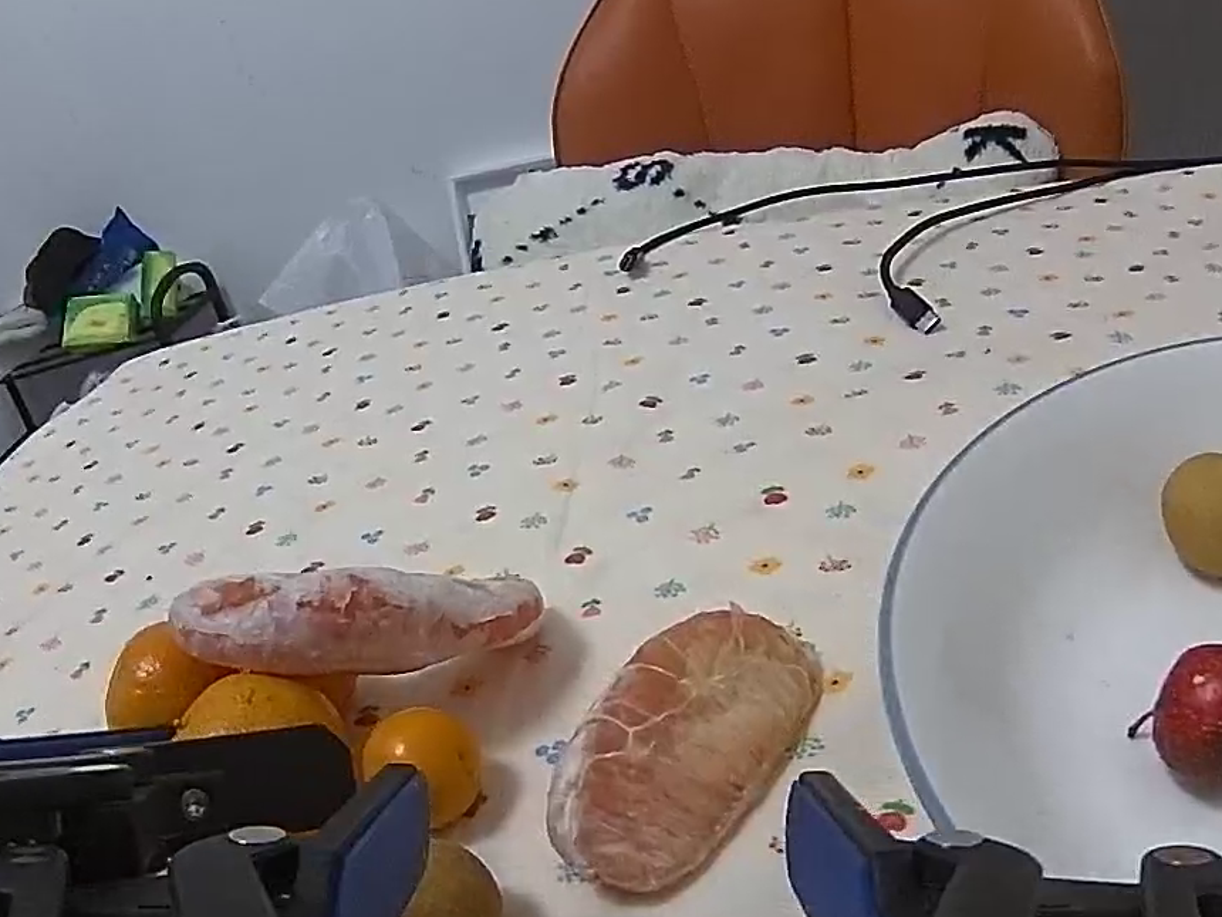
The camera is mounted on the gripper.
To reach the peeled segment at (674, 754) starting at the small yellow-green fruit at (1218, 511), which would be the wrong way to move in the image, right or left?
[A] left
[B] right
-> B
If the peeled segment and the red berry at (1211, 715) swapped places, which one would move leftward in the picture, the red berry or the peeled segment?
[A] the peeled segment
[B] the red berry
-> B
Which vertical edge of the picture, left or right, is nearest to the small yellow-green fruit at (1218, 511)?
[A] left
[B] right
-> B
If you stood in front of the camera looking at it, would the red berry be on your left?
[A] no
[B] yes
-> B
